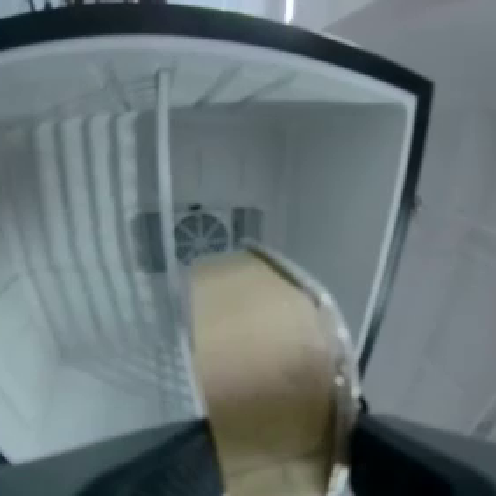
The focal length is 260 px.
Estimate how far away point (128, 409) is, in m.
0.29
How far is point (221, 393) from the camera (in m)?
0.08
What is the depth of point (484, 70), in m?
1.19
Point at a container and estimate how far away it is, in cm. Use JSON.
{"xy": [265, 375], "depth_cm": 7.9}
